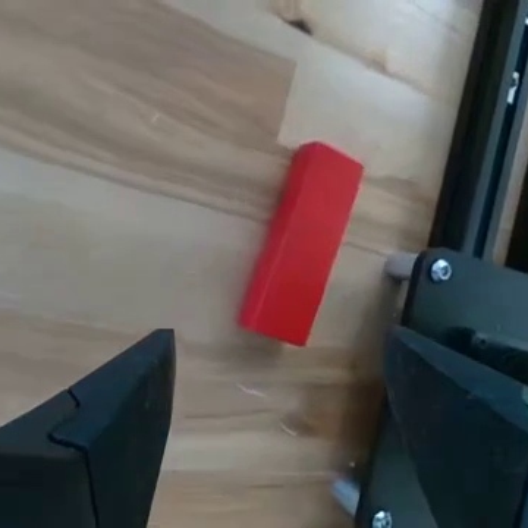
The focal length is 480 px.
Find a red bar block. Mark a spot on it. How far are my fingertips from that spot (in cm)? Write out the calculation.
Where the fingertips would meet: pixel (286, 346), depth ≈ 10.9 cm
Red bar block: pixel (323, 181), depth ≈ 18.4 cm
Forward = object depth − fingertip depth = 18.4 − 10.9 = 7.5 cm
Right of the fingertips ≈ 2.2 cm
Down from the fingertips ≈ -5.1 cm
Straight-line distance = √(forward² + right² + down²) = √(7.5² + 2.2² + (-5.1)²) = 9.3 cm
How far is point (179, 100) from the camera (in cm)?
17.2
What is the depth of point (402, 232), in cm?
21.9
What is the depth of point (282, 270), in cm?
18.0
